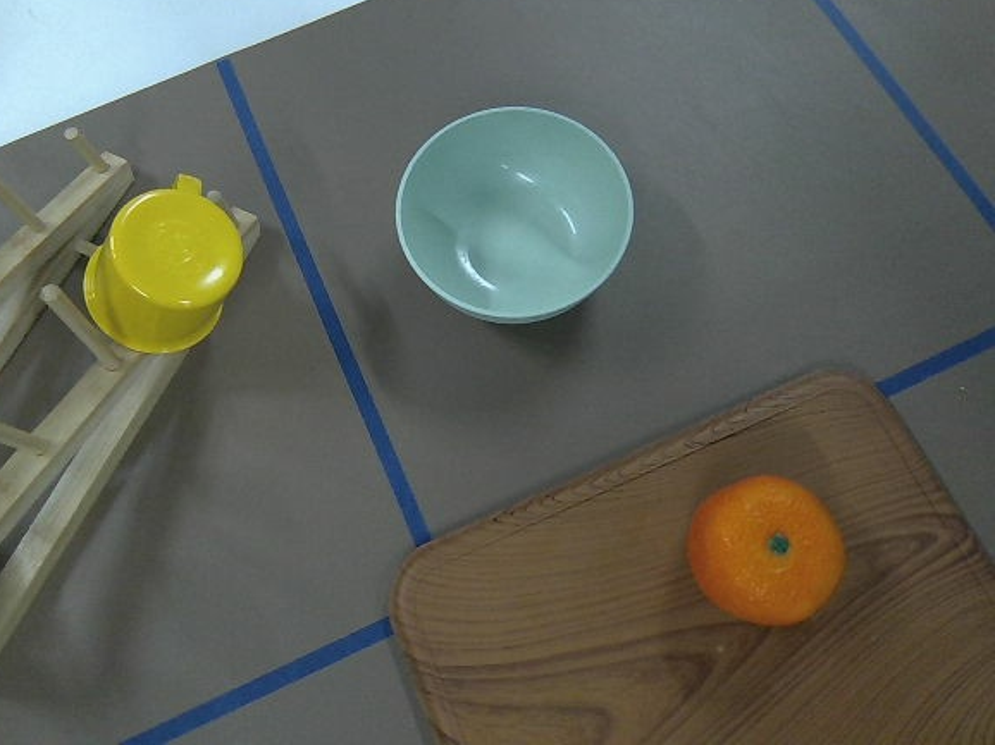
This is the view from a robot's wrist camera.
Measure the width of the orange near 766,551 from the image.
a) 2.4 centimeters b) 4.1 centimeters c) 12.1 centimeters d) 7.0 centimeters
d)
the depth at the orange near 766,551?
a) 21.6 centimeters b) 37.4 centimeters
b)
